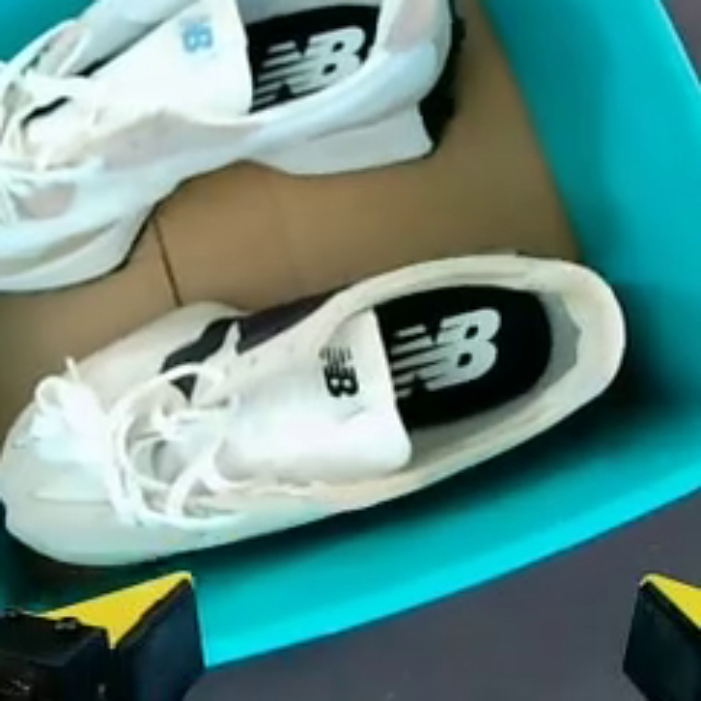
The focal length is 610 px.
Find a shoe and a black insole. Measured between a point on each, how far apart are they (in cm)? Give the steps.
Shoe: at (224, 427), depth ≈ 20.8 cm
Black insole: at (470, 346), depth ≈ 26.4 cm
Difference across the image ≈ 9.6 cm
Depth difference = 26.4 − 20.8 = 5.6 cm
Distance = √(difference across the image² + depth difference²) = √(9.6² + 5.6²) = 11.1 cm
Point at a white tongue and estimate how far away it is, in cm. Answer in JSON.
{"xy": [322, 421], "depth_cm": 20.1}
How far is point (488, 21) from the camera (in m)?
0.305
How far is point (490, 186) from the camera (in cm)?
30.8
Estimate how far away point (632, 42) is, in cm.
19.5
